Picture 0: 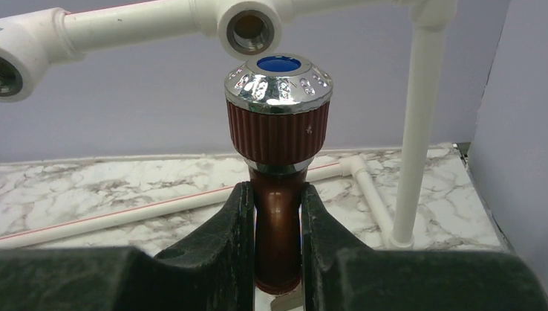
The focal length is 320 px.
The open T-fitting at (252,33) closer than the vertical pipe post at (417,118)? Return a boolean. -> True
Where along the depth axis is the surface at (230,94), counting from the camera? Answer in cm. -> 10.7
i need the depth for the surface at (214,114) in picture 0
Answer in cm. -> 65.5
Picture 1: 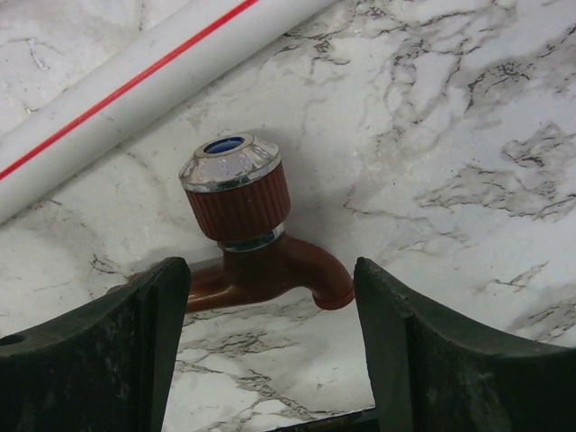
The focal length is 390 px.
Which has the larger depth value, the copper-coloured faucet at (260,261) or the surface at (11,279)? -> surface at (11,279)
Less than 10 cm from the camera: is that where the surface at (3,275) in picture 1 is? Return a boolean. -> False
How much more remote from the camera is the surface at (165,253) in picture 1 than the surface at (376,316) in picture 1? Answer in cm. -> 6.6
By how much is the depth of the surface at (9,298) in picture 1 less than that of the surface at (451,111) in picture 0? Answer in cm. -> 40.1
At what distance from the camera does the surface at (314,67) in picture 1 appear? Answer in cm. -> 15.4
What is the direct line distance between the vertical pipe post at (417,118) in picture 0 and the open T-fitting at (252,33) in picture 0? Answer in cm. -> 18.1
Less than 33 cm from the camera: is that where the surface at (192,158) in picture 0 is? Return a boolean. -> False
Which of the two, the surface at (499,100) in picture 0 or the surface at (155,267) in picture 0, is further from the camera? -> surface at (499,100) in picture 0
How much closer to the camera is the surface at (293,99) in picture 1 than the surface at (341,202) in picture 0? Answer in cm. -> 40.0
